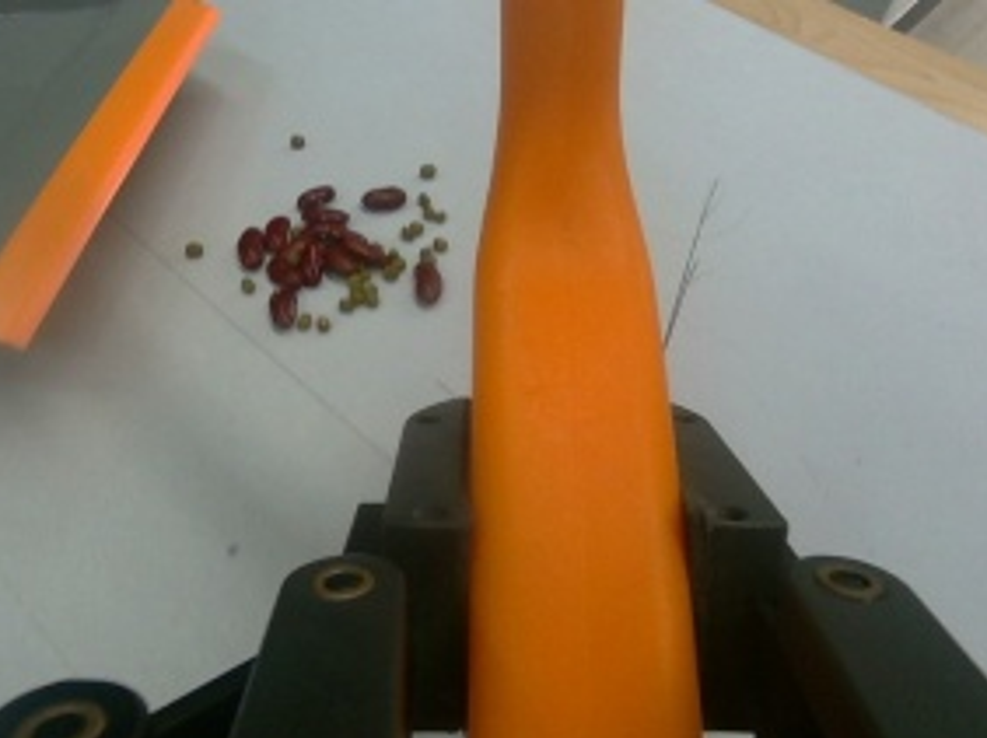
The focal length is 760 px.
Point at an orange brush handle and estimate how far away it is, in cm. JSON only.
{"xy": [582, 701], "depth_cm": 7.2}
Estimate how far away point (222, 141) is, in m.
0.288
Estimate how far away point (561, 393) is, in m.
0.090
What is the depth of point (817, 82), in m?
0.347
